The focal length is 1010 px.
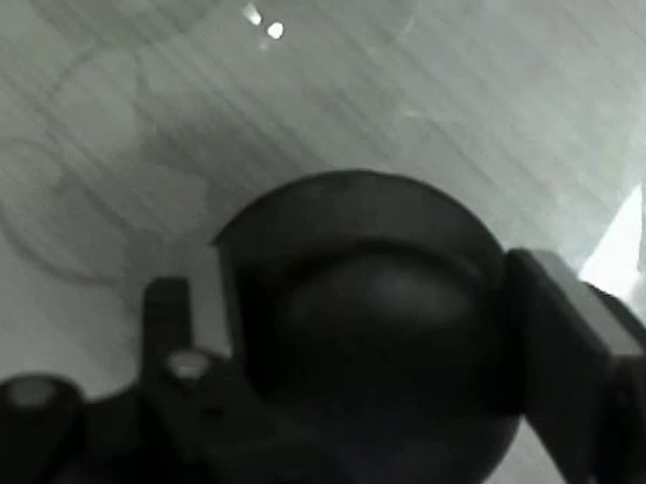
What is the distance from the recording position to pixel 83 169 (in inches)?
7.83

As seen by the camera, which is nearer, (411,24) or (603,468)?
(603,468)

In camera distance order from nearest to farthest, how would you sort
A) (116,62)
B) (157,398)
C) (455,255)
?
(157,398)
(455,255)
(116,62)

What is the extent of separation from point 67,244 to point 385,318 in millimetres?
73

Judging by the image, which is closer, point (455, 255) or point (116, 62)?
point (455, 255)

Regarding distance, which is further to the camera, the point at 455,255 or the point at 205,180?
the point at 205,180

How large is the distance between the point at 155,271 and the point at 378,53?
62 millimetres

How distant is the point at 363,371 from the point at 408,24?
0.244ft

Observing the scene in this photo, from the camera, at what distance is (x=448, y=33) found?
20.1 centimetres

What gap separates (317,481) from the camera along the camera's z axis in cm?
10.0

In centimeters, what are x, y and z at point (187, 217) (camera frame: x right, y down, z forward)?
(-2.7, -0.5, 20.3)

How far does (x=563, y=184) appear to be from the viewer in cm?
20.9

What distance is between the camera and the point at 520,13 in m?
0.202

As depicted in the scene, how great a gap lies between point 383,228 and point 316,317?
2.0 centimetres

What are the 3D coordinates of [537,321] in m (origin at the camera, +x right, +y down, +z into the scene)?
(0.032, 0.012, 0.159)

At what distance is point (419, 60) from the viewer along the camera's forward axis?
0.202 m

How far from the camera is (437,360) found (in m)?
0.163

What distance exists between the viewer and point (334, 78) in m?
0.201

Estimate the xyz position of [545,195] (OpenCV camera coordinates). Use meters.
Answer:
(0.044, -0.009, 0.210)

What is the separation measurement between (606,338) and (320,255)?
4.5 cm

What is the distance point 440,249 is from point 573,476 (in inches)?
1.59

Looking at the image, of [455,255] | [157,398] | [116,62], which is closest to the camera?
[157,398]

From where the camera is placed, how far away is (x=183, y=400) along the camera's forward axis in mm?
120
